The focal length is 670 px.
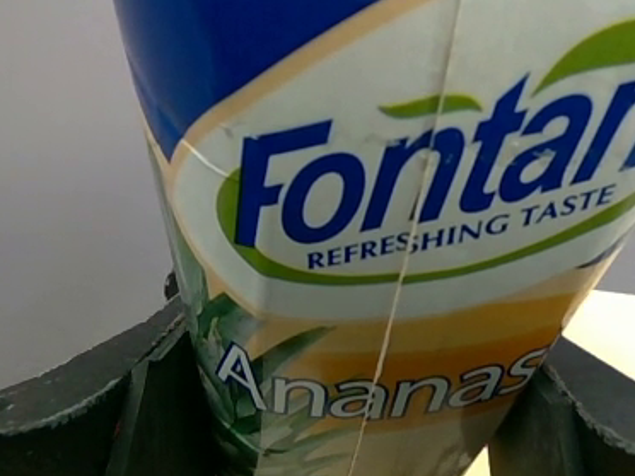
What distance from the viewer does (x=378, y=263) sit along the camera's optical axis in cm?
7.0

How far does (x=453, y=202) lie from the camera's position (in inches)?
2.48

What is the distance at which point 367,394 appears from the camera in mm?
93

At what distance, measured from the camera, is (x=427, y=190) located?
62mm

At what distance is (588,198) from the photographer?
0.065 meters

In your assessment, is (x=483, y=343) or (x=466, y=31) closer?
(x=466, y=31)

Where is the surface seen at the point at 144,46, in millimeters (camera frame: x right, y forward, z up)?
(-15, 60, 17)

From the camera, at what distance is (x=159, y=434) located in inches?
3.83

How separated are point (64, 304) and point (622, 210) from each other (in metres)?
0.315

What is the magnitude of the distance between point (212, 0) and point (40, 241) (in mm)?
295

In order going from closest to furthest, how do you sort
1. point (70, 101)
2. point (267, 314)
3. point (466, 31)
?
point (466, 31)
point (267, 314)
point (70, 101)

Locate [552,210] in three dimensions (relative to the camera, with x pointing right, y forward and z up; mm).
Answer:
(24, 65, 3)

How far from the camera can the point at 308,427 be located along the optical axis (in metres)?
0.101

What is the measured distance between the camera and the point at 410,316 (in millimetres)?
78

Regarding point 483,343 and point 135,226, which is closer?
point 483,343

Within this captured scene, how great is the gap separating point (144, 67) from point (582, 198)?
4.4cm

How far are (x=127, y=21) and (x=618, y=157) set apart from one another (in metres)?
0.047

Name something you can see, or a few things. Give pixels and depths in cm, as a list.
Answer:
- pineapple carton (410, 226): 6.6 cm
